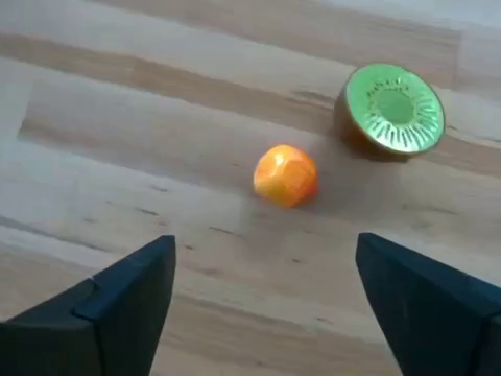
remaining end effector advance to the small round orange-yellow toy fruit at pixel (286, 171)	5.5 centimetres
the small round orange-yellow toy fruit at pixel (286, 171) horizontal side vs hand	right
